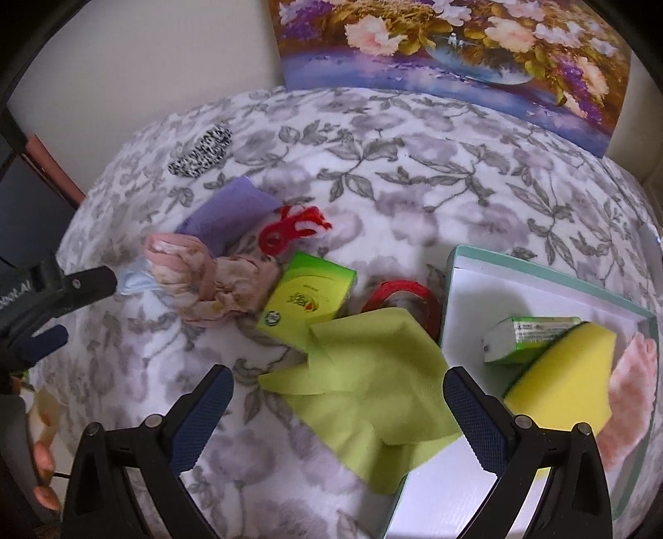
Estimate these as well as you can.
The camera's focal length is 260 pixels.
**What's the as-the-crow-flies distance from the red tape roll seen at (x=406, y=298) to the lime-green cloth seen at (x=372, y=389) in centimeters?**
Around 7.1 cm, point to point.

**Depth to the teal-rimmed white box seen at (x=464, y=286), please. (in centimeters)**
Approximately 17.7 cm.

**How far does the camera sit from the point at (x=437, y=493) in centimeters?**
The point at (x=437, y=493) sits about 12.6 cm away.

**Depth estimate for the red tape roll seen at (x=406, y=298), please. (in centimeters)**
I'd estimate 18.2 cm.

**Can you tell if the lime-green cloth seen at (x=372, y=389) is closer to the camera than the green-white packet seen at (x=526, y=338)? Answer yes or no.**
no

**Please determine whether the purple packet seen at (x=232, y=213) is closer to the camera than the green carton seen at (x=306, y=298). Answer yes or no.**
no

